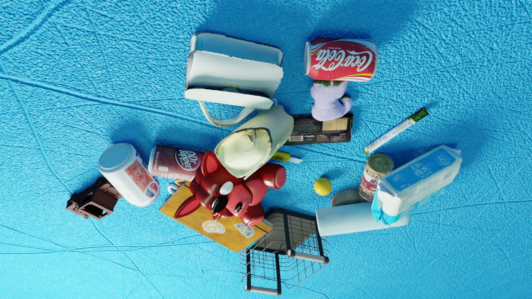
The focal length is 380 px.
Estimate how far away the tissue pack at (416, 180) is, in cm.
79.5
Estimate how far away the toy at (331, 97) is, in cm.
66.8
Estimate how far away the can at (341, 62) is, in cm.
59.0
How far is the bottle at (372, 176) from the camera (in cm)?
82.6
